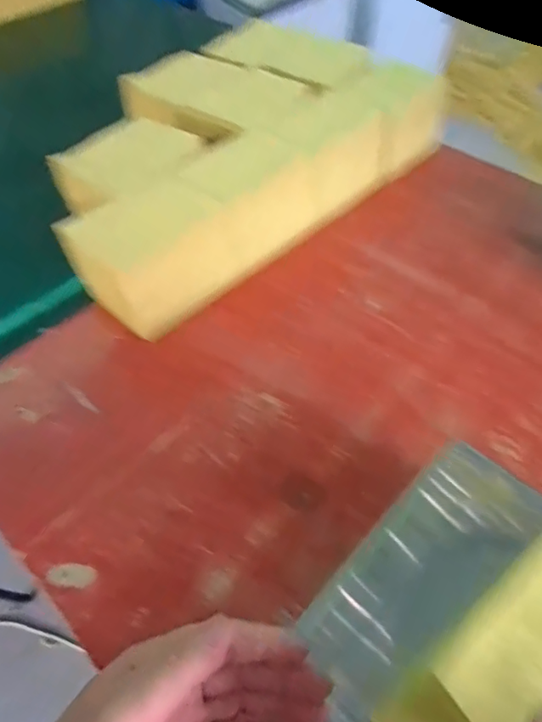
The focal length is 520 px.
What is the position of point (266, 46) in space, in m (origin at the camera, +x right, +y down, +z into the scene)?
(-0.008, -0.539, 0.885)

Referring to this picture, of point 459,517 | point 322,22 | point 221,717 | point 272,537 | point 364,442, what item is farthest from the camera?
point 322,22

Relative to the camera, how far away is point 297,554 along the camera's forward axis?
0.480 m

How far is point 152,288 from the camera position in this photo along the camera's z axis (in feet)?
2.115

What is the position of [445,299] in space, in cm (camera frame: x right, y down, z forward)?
(22.1, -7.8, 65.5)

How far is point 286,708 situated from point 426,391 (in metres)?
0.386

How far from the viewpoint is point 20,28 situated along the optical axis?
1501mm

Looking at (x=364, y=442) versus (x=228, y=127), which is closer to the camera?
(x=364, y=442)

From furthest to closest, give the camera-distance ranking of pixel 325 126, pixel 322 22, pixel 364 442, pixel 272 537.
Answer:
pixel 322 22 > pixel 325 126 > pixel 364 442 > pixel 272 537

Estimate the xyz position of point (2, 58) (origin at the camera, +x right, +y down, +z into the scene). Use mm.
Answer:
(-793, -896, 1529)

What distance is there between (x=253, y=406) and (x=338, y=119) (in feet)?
1.634

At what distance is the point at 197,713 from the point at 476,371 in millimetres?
463

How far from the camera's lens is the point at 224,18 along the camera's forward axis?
1738mm

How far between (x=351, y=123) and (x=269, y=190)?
7.22 inches

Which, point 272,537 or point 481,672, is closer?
point 481,672

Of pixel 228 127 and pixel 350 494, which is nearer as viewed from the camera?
pixel 350 494

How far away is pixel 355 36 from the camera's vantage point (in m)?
2.011

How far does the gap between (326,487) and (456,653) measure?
279 millimetres

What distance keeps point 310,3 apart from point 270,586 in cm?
205.7

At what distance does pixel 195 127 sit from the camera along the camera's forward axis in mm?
735

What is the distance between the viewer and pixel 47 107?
177.2cm

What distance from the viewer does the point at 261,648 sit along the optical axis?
0.265 meters

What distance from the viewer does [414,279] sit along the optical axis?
0.670 meters
